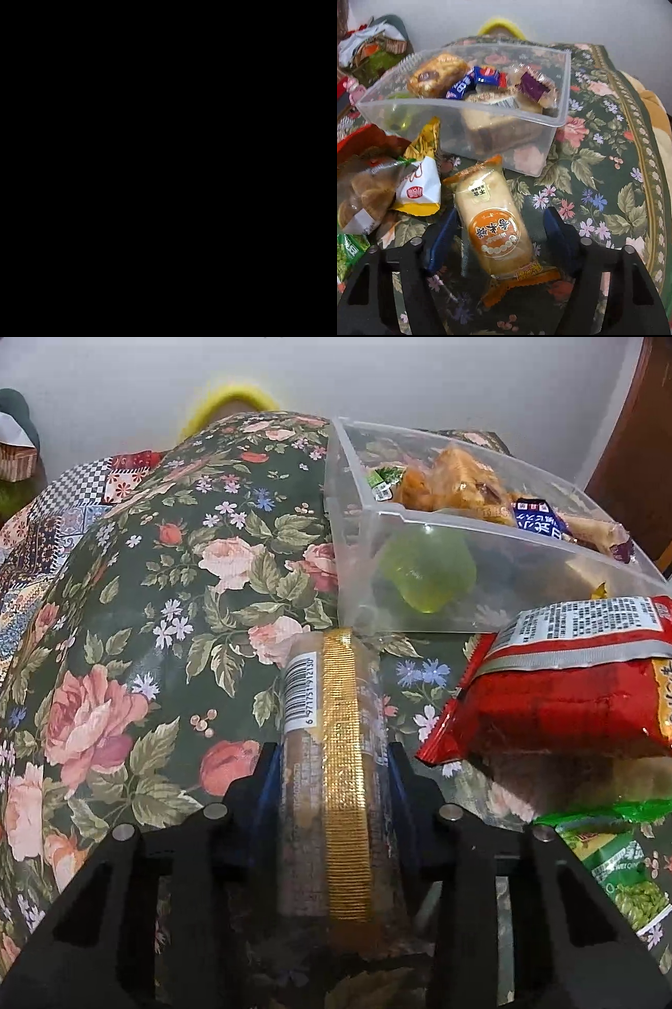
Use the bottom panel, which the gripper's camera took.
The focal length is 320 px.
<question>depth of pixel (557, 503)
Give it in inches. Answer in JSON.</question>
<answer>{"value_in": 9.1}</answer>
<question>Work out how far the brown gold-seamed snack packet located at (330, 776) is from the camera's viewpoint. Give it in inches. Answer in JSON.</question>
<answer>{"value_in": 3.7}</answer>
<question>Which has the lower depth value, the gold-banded snack packet located at (335, 751) or pixel (408, 572)? Answer in JSON.</question>
<answer>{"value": "gold-banded snack packet located at (335, 751)"}</answer>
<question>I need to know which is nearer the camera, pixel (549, 521) or pixel (234, 425). Answer in JSON.</question>
<answer>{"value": "pixel (549, 521)"}</answer>
<question>For this image, determine the depth of pixel (269, 581). Give it in inches. Answer in JSON.</question>
<answer>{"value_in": 7.2}</answer>
<question>Is pixel (187, 543) at less than 12 in from the camera? Answer in JSON.</question>
<answer>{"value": true}</answer>
<question>In this picture, how far from the camera is pixel (425, 785)? Give it in inches. Answer in JSON.</question>
<answer>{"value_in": 3.5}</answer>
